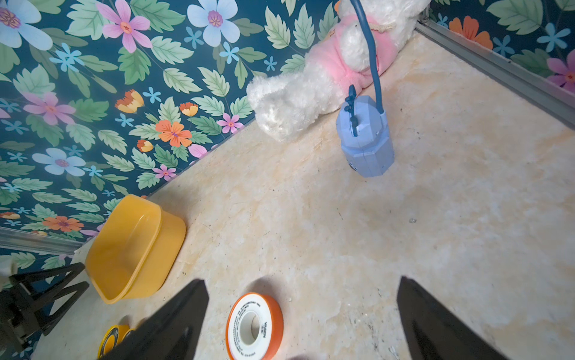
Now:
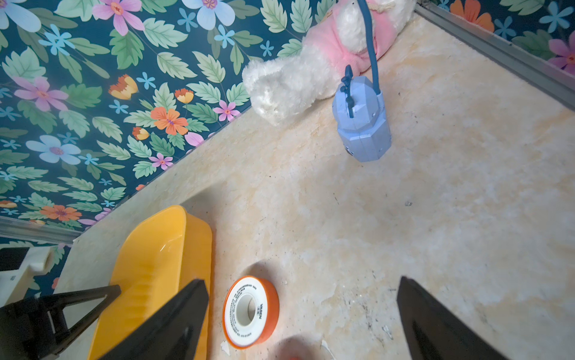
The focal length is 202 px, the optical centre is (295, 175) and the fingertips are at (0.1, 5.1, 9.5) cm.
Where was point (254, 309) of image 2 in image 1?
[258, 327]
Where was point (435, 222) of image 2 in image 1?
[440, 240]
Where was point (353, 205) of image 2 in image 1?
[357, 220]
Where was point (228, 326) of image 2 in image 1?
[232, 345]
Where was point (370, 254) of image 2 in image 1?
[375, 271]
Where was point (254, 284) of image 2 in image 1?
[257, 301]
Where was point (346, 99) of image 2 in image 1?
[350, 118]
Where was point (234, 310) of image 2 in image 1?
[238, 328]
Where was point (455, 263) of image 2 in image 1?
[461, 282]
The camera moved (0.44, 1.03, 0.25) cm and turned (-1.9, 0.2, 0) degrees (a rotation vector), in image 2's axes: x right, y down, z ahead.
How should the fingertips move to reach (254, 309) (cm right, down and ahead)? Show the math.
Same point in image 1: (258, 327)
Lens distortion: small
Corrected for the turn = (258, 327) rotated by (1.9, -0.2, 0) degrees = (258, 317)
Shift in y = 317 - 309 = 8 px, too small to triangulate
Depth by eye ≈ 26.5 cm
Right of the camera ≈ -5.3 cm
Down from the camera ≈ 16.4 cm
Offset = (right, down, depth) - fingertips = (-5.3, 16.4, 26.5) - (0.1, 5.1, 9.5) = (-5.4, 11.3, 17.0) cm
Between the fingers? no
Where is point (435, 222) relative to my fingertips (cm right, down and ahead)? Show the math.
Same point in image 1: (440, 240)
Lens distortion: small, but non-square pixels can throw off triangulation
Depth by eye ≈ 21.0 cm
Right of the camera ≈ 14.6 cm
Down from the camera ≈ 4.5 cm
Offset = (right, down, depth) - fingertips = (14.6, 4.5, 21.0) - (0.1, 5.1, 9.5) = (14.5, -0.6, 11.5) cm
Between the fingers? no
